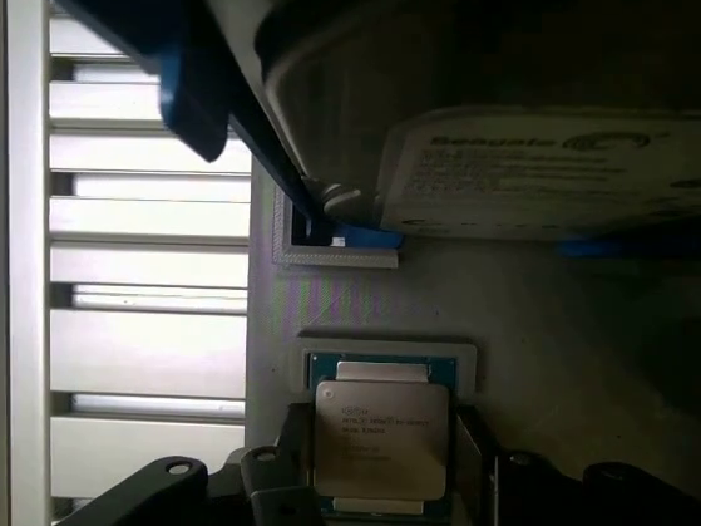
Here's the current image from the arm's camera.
Which lies at a shorter distance from the camera: the spot at pixel (393, 472) or the spot at pixel (44, 157)? Tell me briefly. Answer: The spot at pixel (393, 472) is closer to the camera.
Tell me the distance between the camera and the cpu. Tell me briefly. If it isn't there, say "skip". Answer: Depth: 0.145 metres.
What's the range from the camera to the spot at pixel (104, 112)? Tell me briefly. Answer: About 0.173 metres.
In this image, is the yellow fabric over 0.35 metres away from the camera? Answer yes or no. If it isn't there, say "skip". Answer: skip
